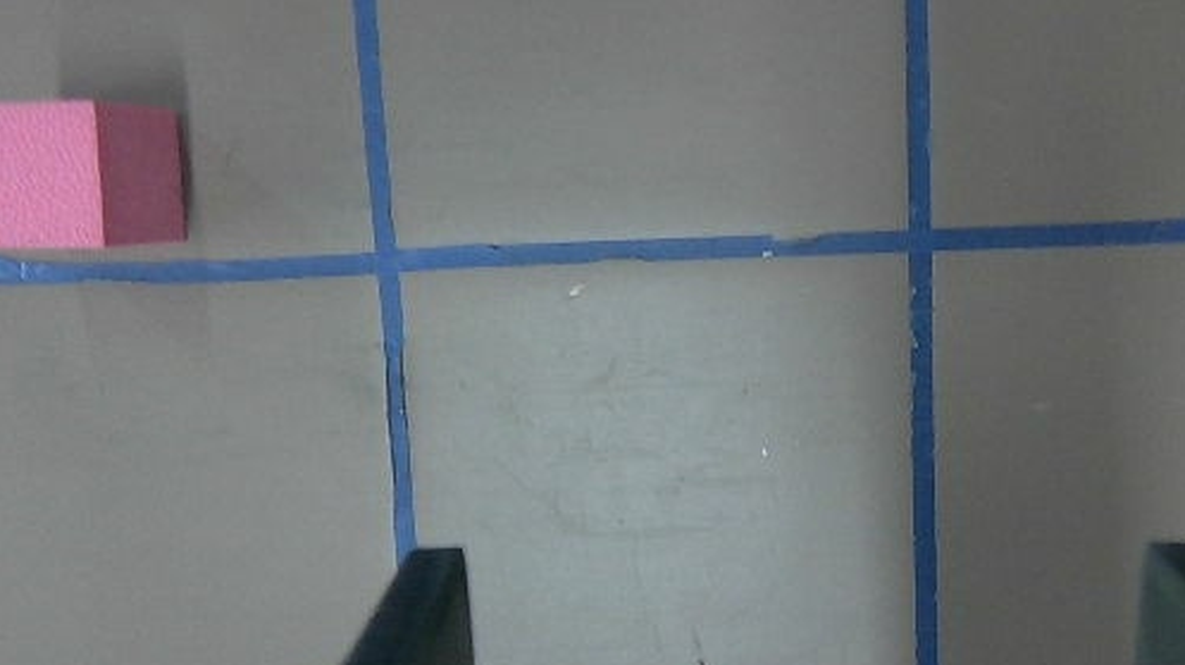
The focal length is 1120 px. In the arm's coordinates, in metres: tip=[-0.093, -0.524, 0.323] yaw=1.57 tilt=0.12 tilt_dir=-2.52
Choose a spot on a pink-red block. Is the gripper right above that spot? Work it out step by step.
Pink-red block: at (65, 175)
Where the gripper would land: (822, 302)
Gap right in the image ≈ -0.308 m
Gap up in the image ≈ 0.061 m
Image right, in the arm's axes = (cos(yaw), sin(yaw)) = (cos(1.57), sin(1.57)) = (0.001, 1.000)
Image up, in the arm's axes = (-sin(yaw), cos(yaw)) = (-1.000, 0.001)
Move = gap right × image right + gap up × image up = -0.308 × (0.001, 1.000) + 0.061 × (-1.000, 0.001) = (-0.061, -0.308) m
Target = tip + move = (-0.093, -0.524) + (-0.061, -0.308) = (-0.154, -0.832) m
Distance to move = √((-0.061)² + (-0.308)²) = 0.314 m
Lined up (within 0.02 m)? 0.314 ≥ 0.02, so no
